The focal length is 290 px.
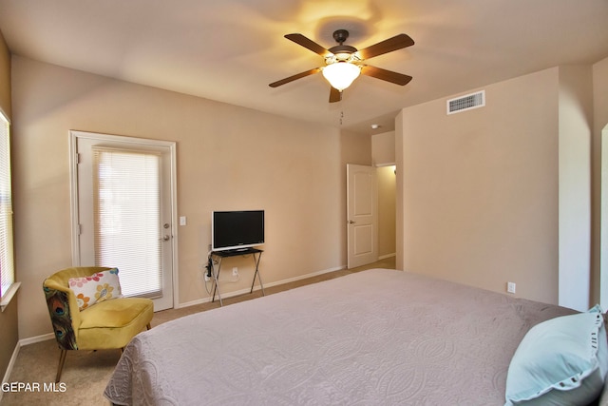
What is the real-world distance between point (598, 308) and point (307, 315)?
1377mm

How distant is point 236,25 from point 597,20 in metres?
2.62

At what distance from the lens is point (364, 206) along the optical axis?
5520 mm

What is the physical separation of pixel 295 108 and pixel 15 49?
9.40ft

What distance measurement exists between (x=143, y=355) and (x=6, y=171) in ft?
7.35

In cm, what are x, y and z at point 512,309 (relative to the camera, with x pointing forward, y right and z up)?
(174, 125, -64)

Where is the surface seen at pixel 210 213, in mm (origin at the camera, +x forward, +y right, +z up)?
(3771, -1224, -137)

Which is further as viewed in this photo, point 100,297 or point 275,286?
point 275,286

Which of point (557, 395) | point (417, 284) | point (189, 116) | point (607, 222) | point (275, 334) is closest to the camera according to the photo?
point (557, 395)

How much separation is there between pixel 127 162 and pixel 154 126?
0.51m

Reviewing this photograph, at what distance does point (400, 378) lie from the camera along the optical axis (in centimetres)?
109

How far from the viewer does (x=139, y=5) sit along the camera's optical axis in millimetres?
1901

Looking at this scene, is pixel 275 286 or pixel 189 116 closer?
pixel 189 116

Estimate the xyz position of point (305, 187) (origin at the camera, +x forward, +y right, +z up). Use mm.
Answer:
(4777, 24, 252)

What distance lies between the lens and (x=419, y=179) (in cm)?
396

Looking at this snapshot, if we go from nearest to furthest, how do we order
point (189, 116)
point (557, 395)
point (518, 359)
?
point (557, 395)
point (518, 359)
point (189, 116)

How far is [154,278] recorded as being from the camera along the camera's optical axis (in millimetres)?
3369

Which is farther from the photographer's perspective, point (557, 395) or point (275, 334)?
point (275, 334)

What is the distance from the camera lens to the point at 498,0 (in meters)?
1.86

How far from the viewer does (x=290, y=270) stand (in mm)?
4609

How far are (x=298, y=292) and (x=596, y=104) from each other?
3.41 meters

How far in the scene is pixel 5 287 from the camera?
226 centimetres

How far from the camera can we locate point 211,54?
8.35 feet
